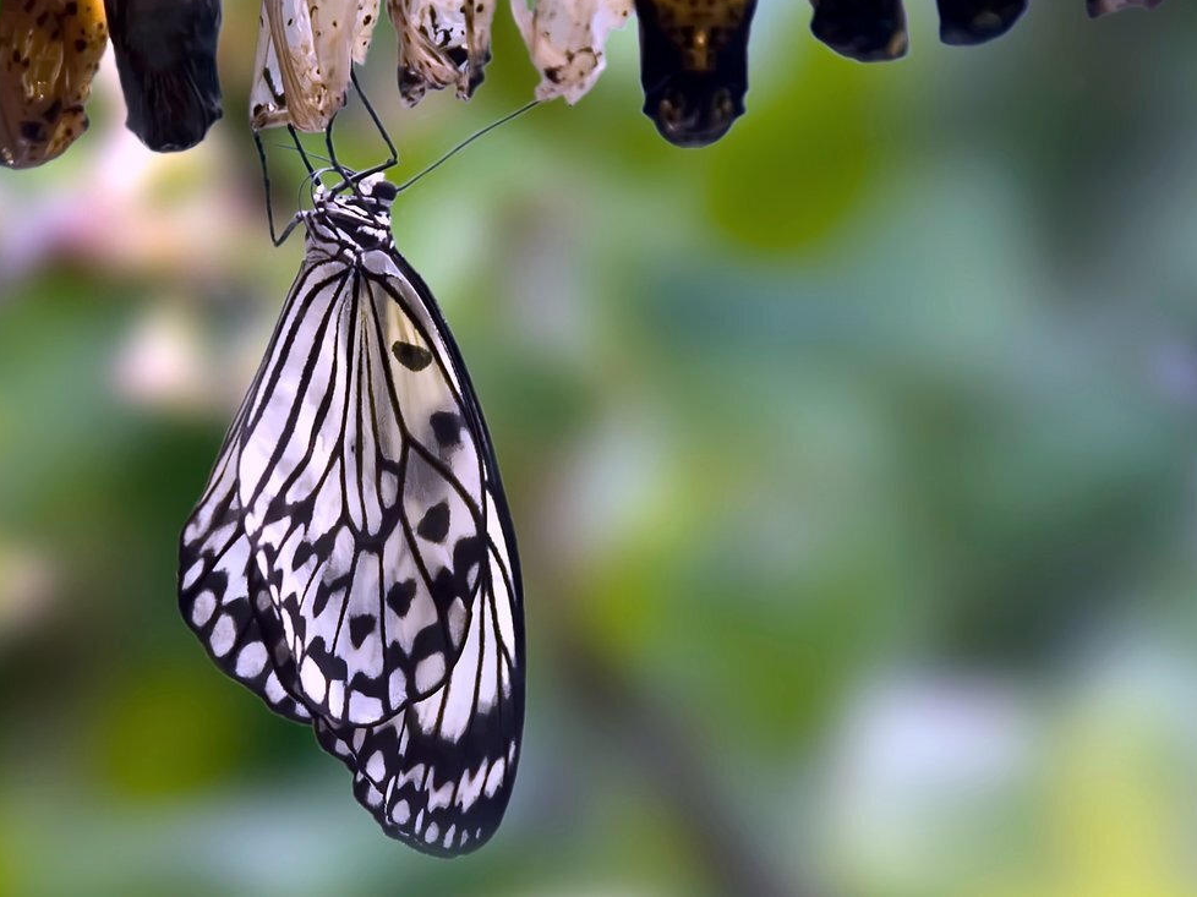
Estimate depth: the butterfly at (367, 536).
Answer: ~9.7 in.
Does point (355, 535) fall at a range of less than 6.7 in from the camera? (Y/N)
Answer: N.
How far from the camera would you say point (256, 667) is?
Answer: ~9.8 in.
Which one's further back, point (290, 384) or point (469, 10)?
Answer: Point (290, 384).
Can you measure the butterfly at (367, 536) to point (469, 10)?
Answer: ~2.7 in.
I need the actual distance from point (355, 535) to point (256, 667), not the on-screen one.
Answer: ~0.8 in.
